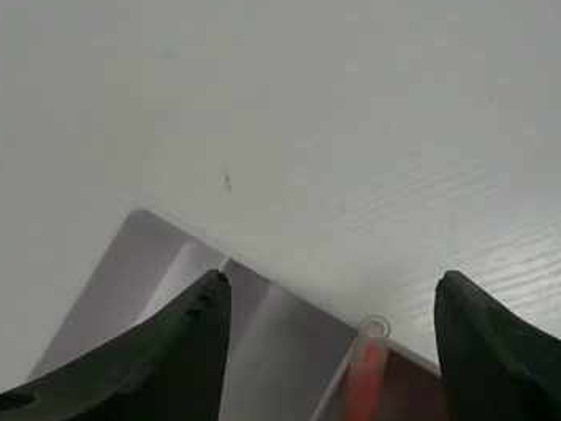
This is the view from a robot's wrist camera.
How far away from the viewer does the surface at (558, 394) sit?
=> 7.4 centimetres
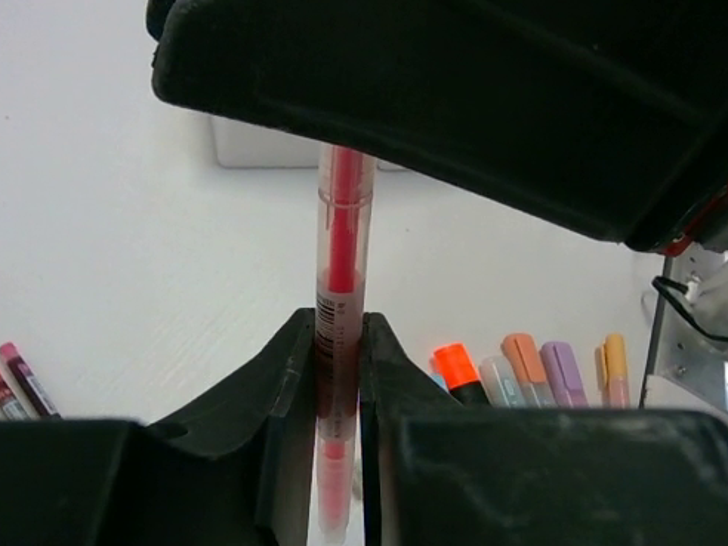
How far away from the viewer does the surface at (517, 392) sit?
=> 43.2 centimetres
